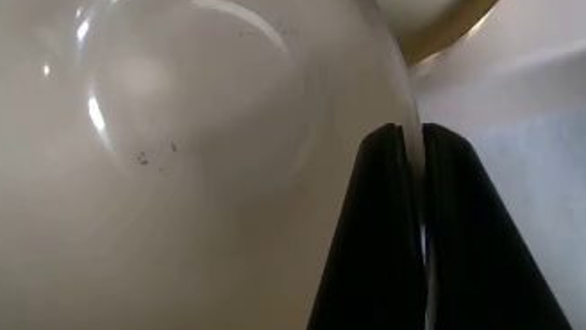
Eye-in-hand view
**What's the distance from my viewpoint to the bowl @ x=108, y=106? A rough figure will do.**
Around 20 cm.

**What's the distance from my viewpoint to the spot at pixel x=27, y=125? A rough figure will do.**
Around 19 cm.

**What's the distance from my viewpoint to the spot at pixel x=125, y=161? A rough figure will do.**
Around 20 cm.

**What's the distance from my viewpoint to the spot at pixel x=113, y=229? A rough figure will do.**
Around 20 cm.

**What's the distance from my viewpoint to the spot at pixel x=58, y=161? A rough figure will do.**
Around 20 cm.

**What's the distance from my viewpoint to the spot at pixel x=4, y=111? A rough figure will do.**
Around 19 cm.

